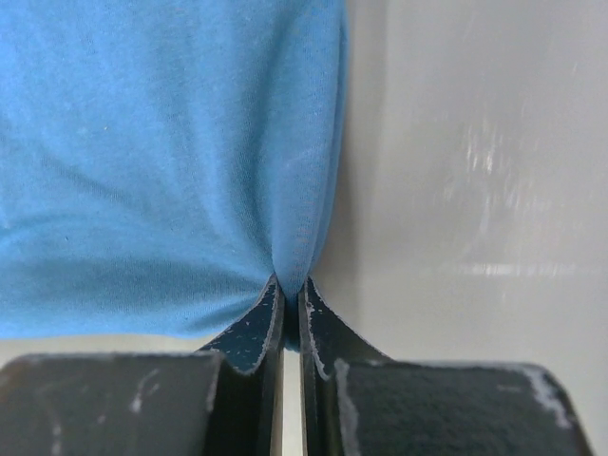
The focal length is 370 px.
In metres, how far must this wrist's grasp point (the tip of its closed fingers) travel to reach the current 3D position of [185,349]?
0.07

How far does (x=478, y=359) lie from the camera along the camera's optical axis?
0.15 m

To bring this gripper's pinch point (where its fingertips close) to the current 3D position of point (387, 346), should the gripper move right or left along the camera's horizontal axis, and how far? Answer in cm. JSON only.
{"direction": "right", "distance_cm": 3.8}

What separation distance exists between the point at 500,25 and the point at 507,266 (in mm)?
81

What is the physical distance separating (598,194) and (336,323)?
0.334ft

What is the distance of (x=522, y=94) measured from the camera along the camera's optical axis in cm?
12.0

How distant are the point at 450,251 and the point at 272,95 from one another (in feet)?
0.28

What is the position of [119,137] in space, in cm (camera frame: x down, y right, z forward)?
(-3.5, -6.9, 13.9)

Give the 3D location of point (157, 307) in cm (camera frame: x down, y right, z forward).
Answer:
(3.2, -6.1, 15.4)

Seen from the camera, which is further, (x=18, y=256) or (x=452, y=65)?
(x=18, y=256)

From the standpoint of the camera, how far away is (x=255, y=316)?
0.10 m

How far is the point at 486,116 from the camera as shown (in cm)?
12.3

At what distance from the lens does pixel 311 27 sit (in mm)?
122

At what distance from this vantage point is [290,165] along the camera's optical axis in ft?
0.43

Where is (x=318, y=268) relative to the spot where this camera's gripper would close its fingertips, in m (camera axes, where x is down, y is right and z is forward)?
(-0.005, 0.010, 0.000)

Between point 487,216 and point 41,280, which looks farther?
point 41,280

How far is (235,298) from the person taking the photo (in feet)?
0.49

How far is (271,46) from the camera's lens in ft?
0.41

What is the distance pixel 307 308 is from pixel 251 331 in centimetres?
2.1

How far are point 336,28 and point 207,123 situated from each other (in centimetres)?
5.4

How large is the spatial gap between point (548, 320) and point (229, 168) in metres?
0.13

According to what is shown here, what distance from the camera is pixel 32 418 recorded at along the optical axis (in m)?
0.03

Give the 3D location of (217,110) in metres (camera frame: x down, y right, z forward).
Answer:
(-0.042, -0.031, 0.131)

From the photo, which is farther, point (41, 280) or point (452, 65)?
point (41, 280)

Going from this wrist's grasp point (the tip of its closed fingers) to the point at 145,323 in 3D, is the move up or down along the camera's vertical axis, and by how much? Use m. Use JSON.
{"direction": "down", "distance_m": 0.019}
